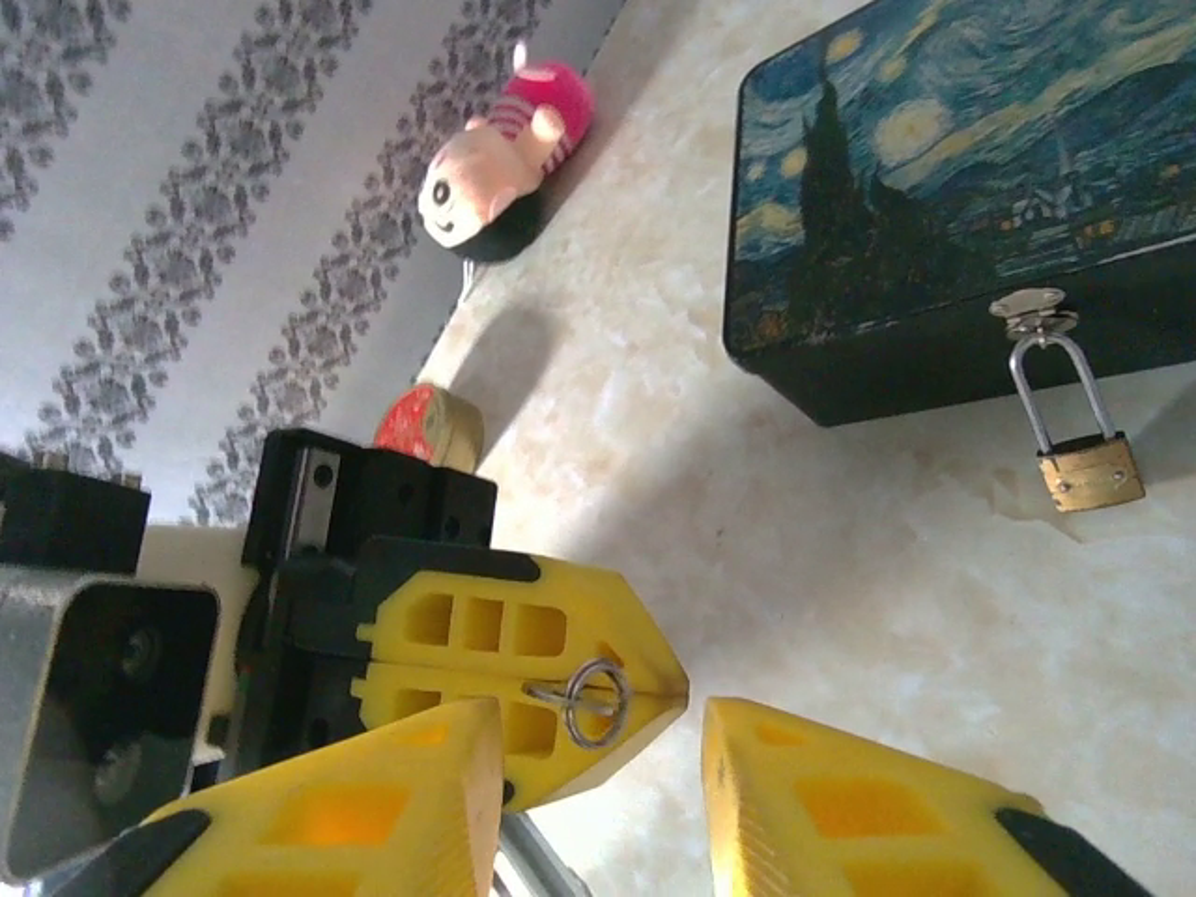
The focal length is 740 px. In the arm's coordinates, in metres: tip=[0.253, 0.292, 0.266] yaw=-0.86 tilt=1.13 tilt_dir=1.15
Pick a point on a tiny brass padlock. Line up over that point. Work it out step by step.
Tiny brass padlock: pixel (1090, 471)
Going straight down, the gripper lands at: (1067, 814)
Offset right in the image: about 0.044 m
Offset up in the image: about 0.114 m
Image right, in the arm's axes = (cos(yaw), sin(yaw)) = (cos(-0.86), sin(-0.86)) = (0.652, -0.758)
Image up, in the arm's axes = (-sin(yaw), cos(yaw)) = (0.758, 0.652)
Move = offset right * image right + offset up * image up = 0.044 * (0.652, -0.758) + 0.114 * (0.758, 0.652) = (0.115, 0.041) m
Target = tip + move = (0.253, 0.292) + (0.115, 0.041) = (0.368, 0.333) m
Length of the move = sqrt(0.115^2 + 0.041^2) = 0.122 m
Lined up already (within 0.02 m)? 0.122 >= 0.02, so no
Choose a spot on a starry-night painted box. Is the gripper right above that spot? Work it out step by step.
Starry-night painted box: pixel (972, 185)
Going straight down, the gripper lands at: (1067, 814)
Offset right in the image: about 0.045 m, ignoring height (the point only appears left of the landing spot because of the viewpoint)
Offset up in the image: about 0.209 m
Image right, in the arm's axes = (cos(yaw), sin(yaw)) = (cos(-0.86), sin(-0.86)) = (0.652, -0.758)
Image up, in the arm's axes = (-sin(yaw), cos(yaw)) = (0.758, 0.652)
Move = offset right * image right + offset up * image up = 0.045 * (0.652, -0.758) + 0.209 * (0.758, 0.652) = (0.188, 0.102) m
Target = tip + move = (0.253, 0.292) + (0.188, 0.102) = (0.441, 0.394) m
Length of the move = sqrt(0.188^2 + 0.102^2) = 0.214 m
Lined up (within 0.02 m)? 0.214 >= 0.02, so no
